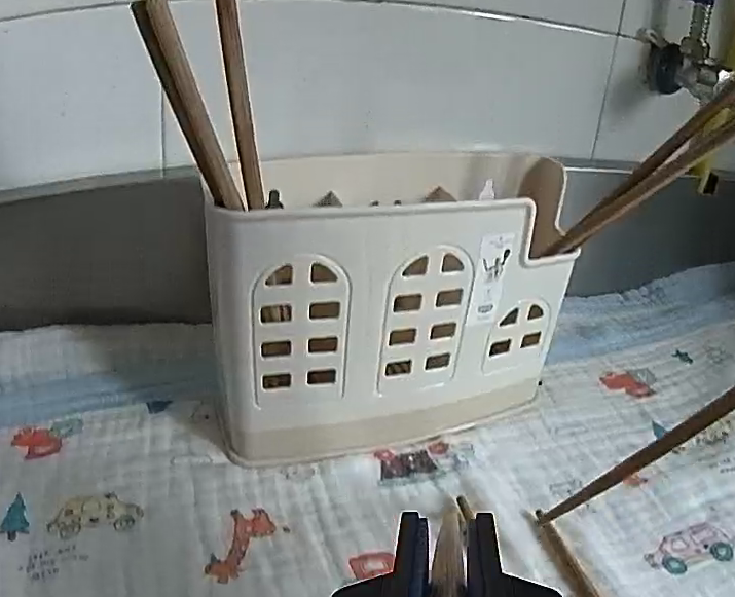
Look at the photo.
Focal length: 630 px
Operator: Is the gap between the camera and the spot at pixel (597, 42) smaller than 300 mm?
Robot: no
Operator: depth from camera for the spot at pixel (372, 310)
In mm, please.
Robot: 294 mm
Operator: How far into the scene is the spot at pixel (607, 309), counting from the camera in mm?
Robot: 501 mm
